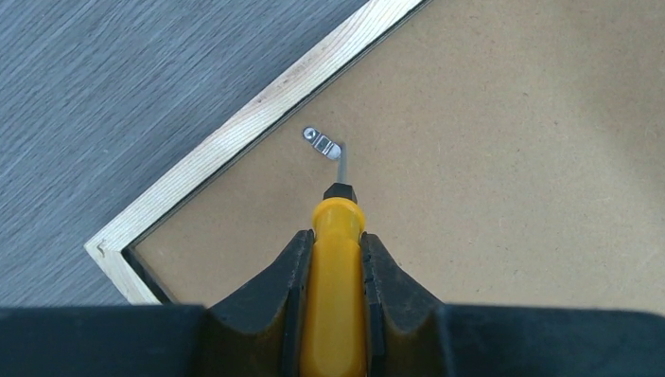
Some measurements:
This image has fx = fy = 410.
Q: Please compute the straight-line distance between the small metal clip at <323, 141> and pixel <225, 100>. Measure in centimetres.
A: The distance from the small metal clip at <323, 141> to pixel <225, 100> is 5.8 cm.
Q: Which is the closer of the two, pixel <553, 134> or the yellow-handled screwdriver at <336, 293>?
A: Comparing how far pixel <553, 134> and the yellow-handled screwdriver at <336, 293> are from the camera, the nearer is the yellow-handled screwdriver at <336, 293>.
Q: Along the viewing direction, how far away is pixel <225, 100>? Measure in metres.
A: The camera is separated from pixel <225, 100> by 0.218 m.
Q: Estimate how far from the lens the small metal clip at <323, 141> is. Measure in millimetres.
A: The small metal clip at <323, 141> appears at a camera distance of 206 mm.
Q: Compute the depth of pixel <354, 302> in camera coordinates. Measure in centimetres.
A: Relative to the camera, pixel <354, 302> sits at a depth of 8.3 cm.
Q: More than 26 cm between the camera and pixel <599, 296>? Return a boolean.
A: false
